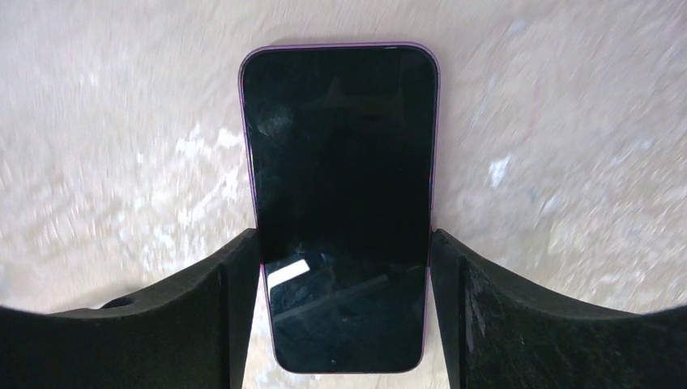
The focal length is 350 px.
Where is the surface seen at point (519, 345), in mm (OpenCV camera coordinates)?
(33, 29, 69)

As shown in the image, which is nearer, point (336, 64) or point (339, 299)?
point (336, 64)

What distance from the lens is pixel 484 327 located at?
8.6 cm

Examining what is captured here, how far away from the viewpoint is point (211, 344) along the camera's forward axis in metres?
0.090

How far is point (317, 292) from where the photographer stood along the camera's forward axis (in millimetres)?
151

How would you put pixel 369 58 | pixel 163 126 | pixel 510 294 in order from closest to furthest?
pixel 510 294, pixel 369 58, pixel 163 126

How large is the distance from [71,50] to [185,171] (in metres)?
0.060

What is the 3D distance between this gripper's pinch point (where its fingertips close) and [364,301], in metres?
0.029

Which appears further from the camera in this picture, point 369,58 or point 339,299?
point 339,299

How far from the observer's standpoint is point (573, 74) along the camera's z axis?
12.5 centimetres

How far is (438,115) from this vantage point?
0.134 m

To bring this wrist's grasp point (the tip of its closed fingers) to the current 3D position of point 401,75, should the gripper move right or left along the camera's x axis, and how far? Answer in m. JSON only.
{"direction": "right", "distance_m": 0.020}

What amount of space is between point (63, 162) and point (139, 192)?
1.36 inches

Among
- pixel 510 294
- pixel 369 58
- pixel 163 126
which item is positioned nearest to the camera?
pixel 510 294

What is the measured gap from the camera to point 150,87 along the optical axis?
5.40 inches

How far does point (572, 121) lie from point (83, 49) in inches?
7.40

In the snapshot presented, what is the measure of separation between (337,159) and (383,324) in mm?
77

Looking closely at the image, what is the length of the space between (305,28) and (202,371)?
0.112m

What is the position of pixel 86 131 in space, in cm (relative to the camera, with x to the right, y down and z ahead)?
(-11.1, -2.9, 14.6)

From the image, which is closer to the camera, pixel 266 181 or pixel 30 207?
pixel 266 181

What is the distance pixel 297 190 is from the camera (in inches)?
5.40

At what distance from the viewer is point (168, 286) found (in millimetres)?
86

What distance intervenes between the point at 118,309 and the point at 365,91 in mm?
97

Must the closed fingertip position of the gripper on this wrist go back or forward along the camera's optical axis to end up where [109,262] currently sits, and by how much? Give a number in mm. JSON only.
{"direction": "forward", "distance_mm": 21}

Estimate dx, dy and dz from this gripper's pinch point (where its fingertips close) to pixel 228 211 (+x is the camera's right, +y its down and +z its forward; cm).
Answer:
(-5.2, -1.0, 0.6)

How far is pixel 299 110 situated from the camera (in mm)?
128

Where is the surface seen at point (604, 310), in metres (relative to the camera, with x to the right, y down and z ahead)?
(0.051, 0.022, 0.070)
